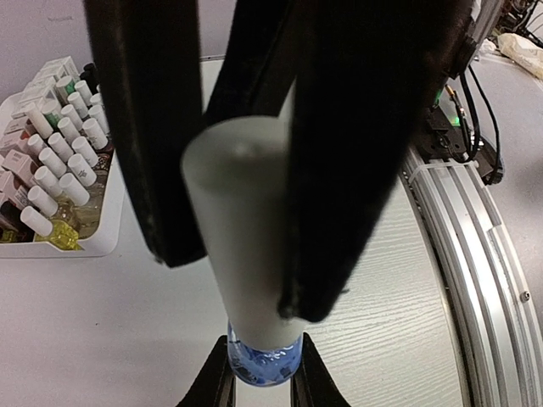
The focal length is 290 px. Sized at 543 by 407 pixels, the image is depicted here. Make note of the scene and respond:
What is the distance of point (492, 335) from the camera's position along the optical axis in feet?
0.619

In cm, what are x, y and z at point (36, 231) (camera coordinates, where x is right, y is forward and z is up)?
(-19.9, 19.9, -2.9)

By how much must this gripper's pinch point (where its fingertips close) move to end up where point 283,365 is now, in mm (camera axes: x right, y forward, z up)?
(5, -32, 12)

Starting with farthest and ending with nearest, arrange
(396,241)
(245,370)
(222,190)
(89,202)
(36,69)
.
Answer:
(36,69), (396,241), (89,202), (245,370), (222,190)

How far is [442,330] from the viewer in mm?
207

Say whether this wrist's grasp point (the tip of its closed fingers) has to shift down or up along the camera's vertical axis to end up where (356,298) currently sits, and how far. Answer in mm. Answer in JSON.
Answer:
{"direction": "down", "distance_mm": 32}

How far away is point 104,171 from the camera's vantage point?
0.248 meters

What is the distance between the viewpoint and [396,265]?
240 mm

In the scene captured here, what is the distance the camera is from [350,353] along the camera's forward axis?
0.202 meters

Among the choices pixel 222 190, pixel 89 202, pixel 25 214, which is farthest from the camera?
pixel 89 202

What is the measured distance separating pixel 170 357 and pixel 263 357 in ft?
0.594

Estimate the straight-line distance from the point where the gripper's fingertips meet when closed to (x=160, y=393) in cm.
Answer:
15.7

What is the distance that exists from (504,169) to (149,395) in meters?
0.460

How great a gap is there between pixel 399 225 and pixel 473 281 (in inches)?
3.84

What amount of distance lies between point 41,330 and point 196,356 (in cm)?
15.7

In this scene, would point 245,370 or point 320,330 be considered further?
point 320,330

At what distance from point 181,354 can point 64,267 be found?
14.7cm

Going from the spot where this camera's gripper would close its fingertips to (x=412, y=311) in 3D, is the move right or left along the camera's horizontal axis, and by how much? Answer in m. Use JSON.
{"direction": "right", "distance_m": 0.131}

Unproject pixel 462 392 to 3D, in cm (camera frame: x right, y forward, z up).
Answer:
(17.7, 17.4, -17.2)

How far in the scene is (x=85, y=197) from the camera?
0.224 metres

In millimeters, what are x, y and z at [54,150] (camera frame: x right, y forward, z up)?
(-207, 233, 48)

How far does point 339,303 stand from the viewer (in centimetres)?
22.4

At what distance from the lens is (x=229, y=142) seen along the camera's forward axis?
1.45 inches

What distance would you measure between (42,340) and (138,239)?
14.4 centimetres

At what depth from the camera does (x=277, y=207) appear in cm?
3.7

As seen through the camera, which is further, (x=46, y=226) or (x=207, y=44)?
(x=207, y=44)

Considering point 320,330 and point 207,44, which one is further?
point 207,44
